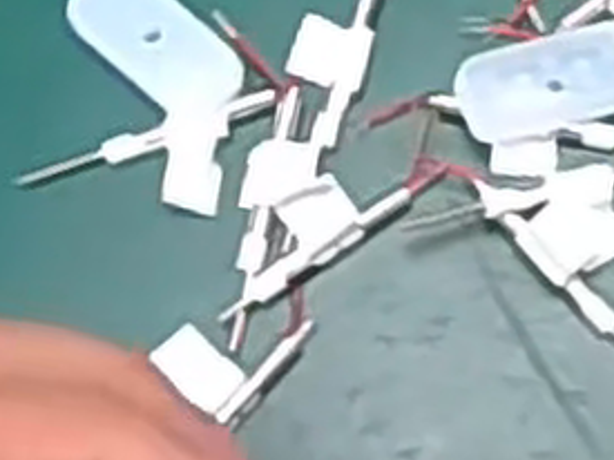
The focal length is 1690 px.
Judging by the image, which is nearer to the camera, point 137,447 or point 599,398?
point 137,447

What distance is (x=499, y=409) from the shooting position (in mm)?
355

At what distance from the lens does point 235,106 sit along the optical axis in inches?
14.50

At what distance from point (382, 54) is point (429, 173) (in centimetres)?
2.8

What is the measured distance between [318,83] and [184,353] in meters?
0.07

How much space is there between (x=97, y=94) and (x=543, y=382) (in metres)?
0.11

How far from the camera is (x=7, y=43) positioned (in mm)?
374

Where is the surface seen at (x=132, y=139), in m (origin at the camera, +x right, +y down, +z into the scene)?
(-0.037, -0.020, 0.368)

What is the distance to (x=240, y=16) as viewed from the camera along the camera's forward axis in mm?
371

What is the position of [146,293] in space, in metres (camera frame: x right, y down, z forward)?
(-0.033, 0.013, 0.358)

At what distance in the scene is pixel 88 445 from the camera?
223mm

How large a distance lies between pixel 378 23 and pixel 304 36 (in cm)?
1.7

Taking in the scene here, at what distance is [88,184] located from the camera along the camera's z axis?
36.7 centimetres

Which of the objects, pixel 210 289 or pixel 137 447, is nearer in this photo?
pixel 137 447

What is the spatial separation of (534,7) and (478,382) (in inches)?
3.29

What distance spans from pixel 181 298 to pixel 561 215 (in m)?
0.08

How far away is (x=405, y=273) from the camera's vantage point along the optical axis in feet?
1.18

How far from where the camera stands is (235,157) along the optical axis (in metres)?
0.37

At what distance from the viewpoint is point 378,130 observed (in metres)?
0.37

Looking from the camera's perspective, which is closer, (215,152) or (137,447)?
(137,447)

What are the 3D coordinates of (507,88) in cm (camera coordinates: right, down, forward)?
(4.3, -3.0, 35.8)
